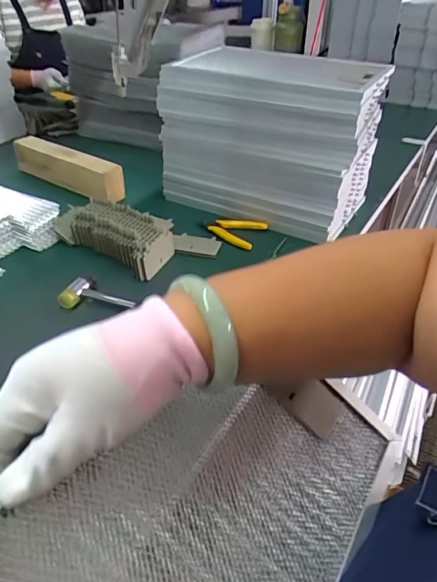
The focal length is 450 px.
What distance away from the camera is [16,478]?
0.228m

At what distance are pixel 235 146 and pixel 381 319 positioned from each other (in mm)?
514

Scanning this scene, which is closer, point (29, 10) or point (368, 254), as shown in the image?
point (368, 254)

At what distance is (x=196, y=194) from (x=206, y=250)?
0.153 m

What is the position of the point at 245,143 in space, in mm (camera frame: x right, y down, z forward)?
(43, -233, 715)

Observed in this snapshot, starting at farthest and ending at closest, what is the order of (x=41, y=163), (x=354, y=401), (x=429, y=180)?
(x=429, y=180), (x=41, y=163), (x=354, y=401)

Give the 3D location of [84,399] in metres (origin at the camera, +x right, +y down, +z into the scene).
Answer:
(-0.065, 0.053, 0.220)

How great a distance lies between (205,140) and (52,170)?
337 mm

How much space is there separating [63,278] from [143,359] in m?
0.525

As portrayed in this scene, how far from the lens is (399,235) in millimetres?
311

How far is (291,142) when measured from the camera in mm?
684

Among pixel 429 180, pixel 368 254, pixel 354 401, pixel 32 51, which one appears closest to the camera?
pixel 368 254

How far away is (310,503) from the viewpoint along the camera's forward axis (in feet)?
1.088

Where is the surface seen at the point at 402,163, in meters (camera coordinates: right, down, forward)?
(0.623, -0.431, 1.529)

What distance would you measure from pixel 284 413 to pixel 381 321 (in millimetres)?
118

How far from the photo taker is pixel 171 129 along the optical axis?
30.54 inches

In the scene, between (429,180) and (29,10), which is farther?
(29,10)

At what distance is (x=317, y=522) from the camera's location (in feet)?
1.070

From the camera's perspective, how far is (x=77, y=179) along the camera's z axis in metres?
0.858

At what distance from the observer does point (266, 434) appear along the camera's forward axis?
34.6 centimetres

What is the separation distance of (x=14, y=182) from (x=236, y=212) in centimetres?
54.8

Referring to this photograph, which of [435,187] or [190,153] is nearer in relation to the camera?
[190,153]

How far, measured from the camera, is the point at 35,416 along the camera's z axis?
23.4 cm
